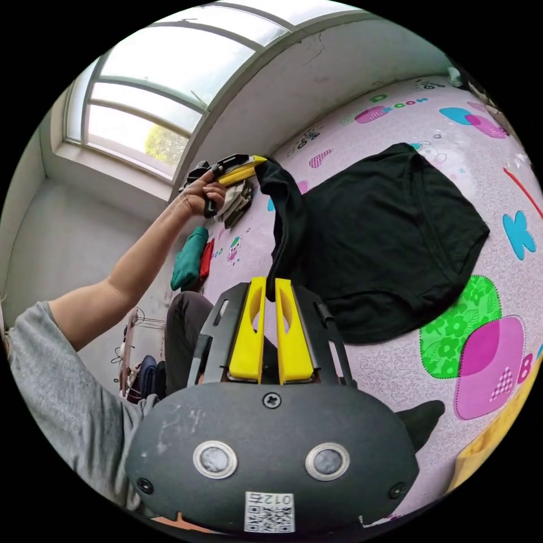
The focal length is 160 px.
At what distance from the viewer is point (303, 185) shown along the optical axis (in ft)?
1.67

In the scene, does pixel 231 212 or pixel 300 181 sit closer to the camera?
pixel 300 181

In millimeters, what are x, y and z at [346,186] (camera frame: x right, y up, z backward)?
(192, 232, -347)

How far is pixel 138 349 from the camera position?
133.5 centimetres

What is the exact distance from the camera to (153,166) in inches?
47.07

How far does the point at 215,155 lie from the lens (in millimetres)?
910

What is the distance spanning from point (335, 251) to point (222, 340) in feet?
1.01

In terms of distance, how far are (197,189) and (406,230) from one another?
416mm

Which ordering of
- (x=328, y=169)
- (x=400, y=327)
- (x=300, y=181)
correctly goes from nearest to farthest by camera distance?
(x=400, y=327)
(x=328, y=169)
(x=300, y=181)

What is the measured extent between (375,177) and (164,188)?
1897 millimetres

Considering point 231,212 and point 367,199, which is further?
point 231,212

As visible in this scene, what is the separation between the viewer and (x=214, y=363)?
0.191 ft

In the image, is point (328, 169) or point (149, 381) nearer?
point (328, 169)

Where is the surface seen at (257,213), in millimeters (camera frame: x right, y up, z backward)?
(-69, 294, -701)

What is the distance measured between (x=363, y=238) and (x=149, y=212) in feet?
7.05

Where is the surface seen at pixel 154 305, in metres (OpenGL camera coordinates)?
(-1.448, -0.353, -1.619)

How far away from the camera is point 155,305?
1.63 metres

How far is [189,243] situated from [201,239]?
0.307 ft

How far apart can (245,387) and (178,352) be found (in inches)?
18.17

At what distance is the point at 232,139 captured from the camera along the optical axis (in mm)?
803

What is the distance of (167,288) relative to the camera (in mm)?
1769

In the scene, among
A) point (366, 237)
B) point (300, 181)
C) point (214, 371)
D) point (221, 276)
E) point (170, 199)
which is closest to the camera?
point (214, 371)

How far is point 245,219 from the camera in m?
0.80
